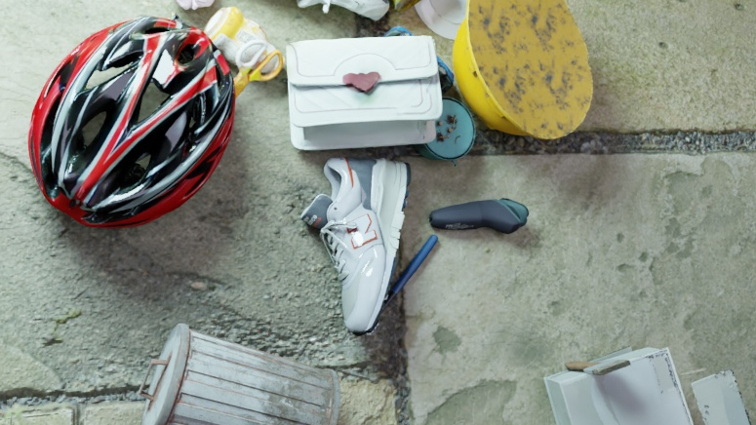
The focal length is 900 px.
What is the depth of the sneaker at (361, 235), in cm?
115.2
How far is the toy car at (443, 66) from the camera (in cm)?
126.6
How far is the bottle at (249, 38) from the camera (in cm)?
117.3
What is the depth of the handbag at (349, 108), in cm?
117.1
